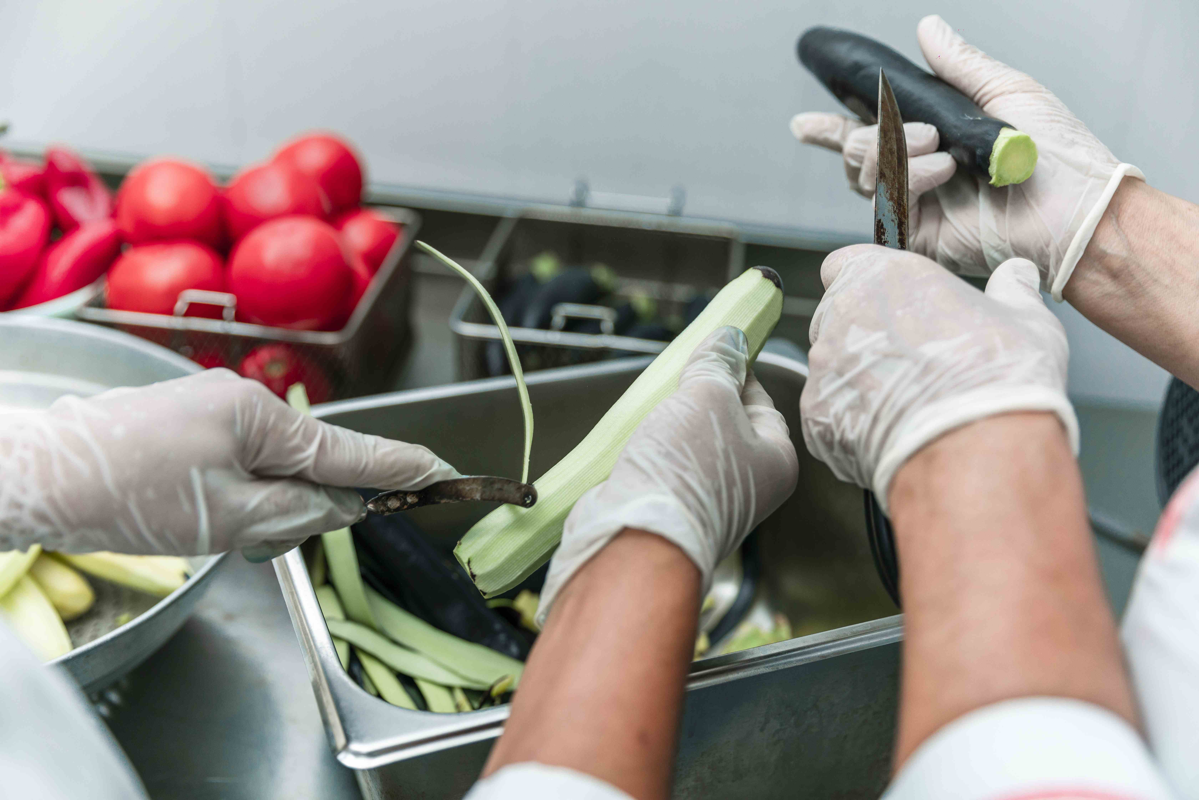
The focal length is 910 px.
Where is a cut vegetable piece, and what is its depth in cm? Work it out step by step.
Pixel: (606, 442)
Edges: (474, 581), (773, 271)
Apparent size = sqrt((773 - 474)**2 + (581 - 271)**2) = 431 px
Actual size ~ 19.1 cm
Depth = focal length * actual size / apparent size = 910 * 19.1 / 431 = 40.3 cm
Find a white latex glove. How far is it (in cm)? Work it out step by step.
Pixel: (969, 199)
Edges: (796, 115), (1098, 221)
Apparent size = sqrt((1098 - 796)**2 + (221 - 115)**2) = 320 px
Actual size ~ 16.4 cm
Depth = focal length * actual size / apparent size = 910 * 16.4 / 320 = 46.6 cm
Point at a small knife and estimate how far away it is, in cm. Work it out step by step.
Pixel: (898, 241)
Edges: (884, 72), (891, 597)
Apparent size = sqrt((891 - 884)**2 + (597 - 72)**2) = 525 px
Actual size ~ 21.8 cm
Depth = focal length * actual size / apparent size = 910 * 21.8 / 525 = 37.8 cm
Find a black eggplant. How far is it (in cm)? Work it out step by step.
Pixel: (916, 101)
Edges: (801, 36), (1031, 168)
Apparent size = sqrt((1031 - 801)**2 + (168 - 36)**2) = 265 px
Actual size ~ 13.0 cm
Depth = focal length * actual size / apparent size = 910 * 13.0 / 265 = 44.6 cm
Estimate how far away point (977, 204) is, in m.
0.47
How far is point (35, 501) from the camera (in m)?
0.33
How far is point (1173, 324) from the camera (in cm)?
43.7
